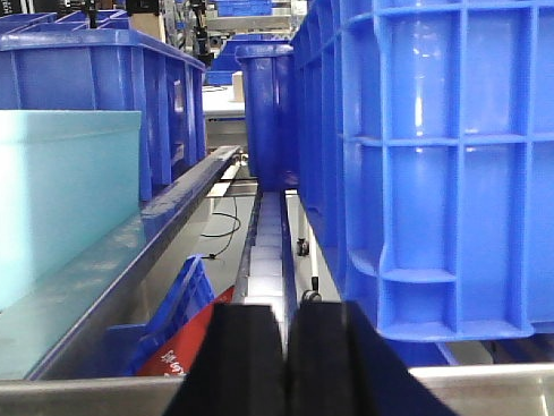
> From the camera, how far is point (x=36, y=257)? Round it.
0.30 meters
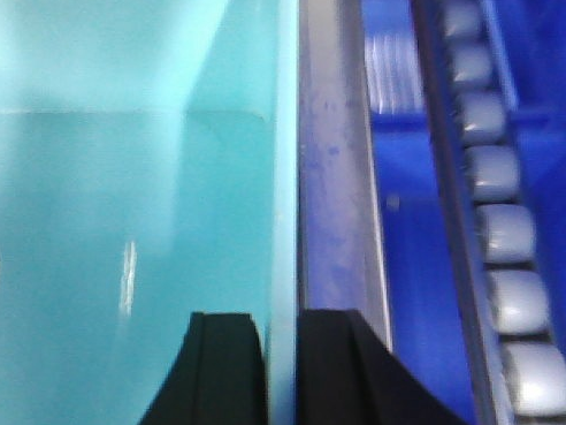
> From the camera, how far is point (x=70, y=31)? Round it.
0.23 meters
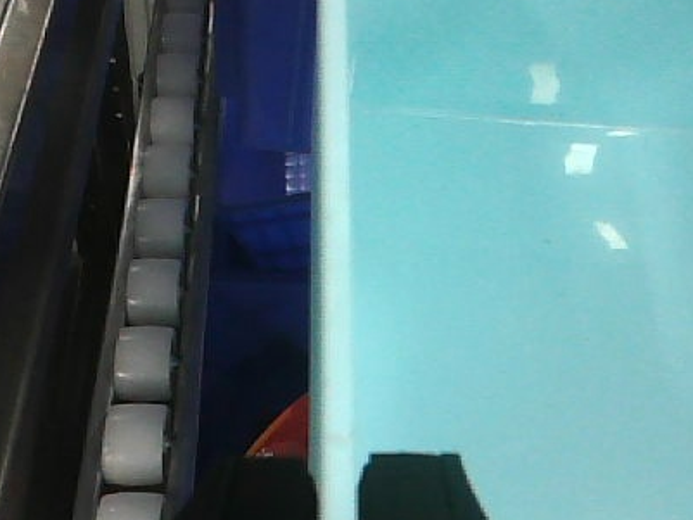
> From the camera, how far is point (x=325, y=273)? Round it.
0.12 meters
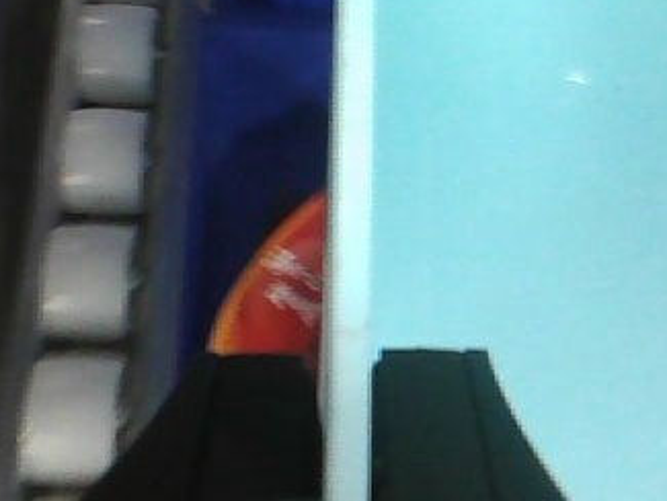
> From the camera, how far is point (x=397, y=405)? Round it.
0.10 meters
